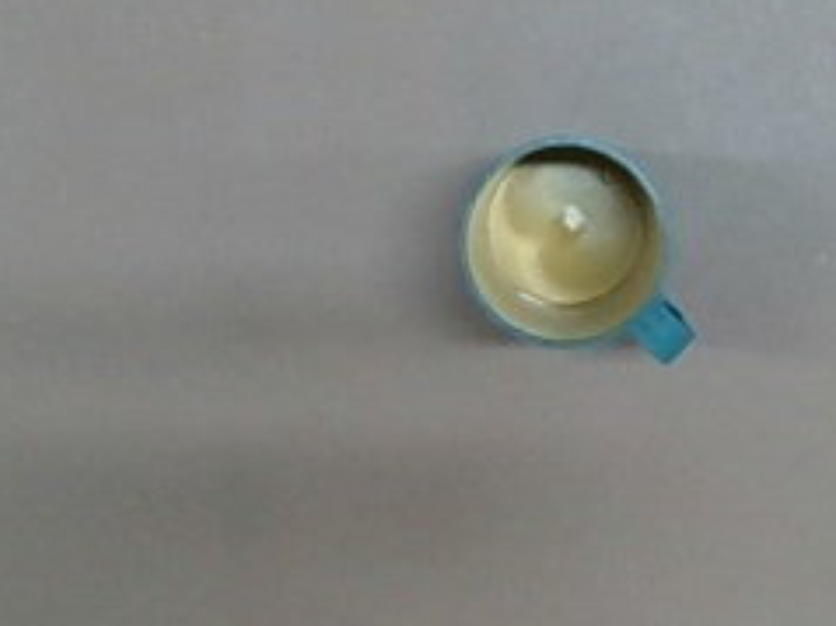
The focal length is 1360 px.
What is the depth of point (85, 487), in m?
0.622
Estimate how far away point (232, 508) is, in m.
0.623
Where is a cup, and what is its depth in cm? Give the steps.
Position in the image: (564, 243)
Edges: (463, 225), (667, 256)
Size in the image = sqrt((667 - 463)**2 + (256 - 225)**2) = 206 px
Real size ~ 9.2 cm
Distance from the camera = focal length * real size / size in the image = 1360 * 9.2 / 206 = 60.7 cm
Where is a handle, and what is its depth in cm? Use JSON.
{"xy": [655, 323], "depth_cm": 60.3}
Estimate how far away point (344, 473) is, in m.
0.624
